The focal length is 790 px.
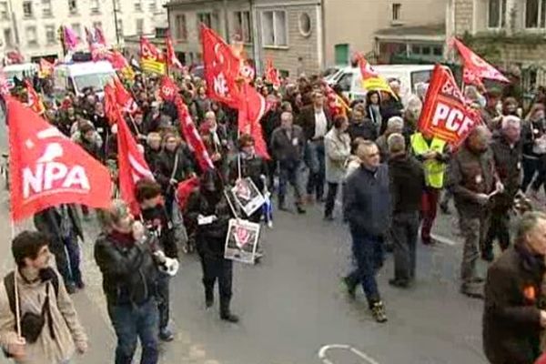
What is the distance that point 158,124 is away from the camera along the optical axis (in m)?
14.7

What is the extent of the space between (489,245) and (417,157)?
1383 millimetres

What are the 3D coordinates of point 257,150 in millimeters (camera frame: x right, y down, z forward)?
(-193, -404, 10211)

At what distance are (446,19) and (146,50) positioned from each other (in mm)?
12205

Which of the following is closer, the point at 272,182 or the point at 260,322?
the point at 260,322

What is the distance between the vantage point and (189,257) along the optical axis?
10.1 meters

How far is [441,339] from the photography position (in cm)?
711

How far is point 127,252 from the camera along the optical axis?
572cm

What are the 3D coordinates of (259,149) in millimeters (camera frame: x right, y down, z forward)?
(-173, -423, 10383)

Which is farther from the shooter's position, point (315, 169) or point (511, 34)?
point (511, 34)

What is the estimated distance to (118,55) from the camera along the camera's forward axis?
89.1 feet

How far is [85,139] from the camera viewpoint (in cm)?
1247

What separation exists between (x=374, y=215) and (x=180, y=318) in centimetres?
228

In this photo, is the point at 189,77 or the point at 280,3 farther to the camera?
the point at 280,3

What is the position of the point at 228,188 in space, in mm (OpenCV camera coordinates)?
(-465, 72, 8367)

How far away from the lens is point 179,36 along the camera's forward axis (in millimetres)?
49531

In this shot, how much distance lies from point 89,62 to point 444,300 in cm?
2647

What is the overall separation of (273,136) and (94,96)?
9.11 m

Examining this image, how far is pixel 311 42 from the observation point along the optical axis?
3525cm

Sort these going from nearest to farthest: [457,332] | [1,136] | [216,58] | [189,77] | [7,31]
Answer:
[457,332]
[216,58]
[189,77]
[1,136]
[7,31]

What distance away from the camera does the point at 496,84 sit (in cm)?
1814

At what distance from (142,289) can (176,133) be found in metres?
4.83

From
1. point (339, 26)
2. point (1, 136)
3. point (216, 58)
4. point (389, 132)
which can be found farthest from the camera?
point (339, 26)
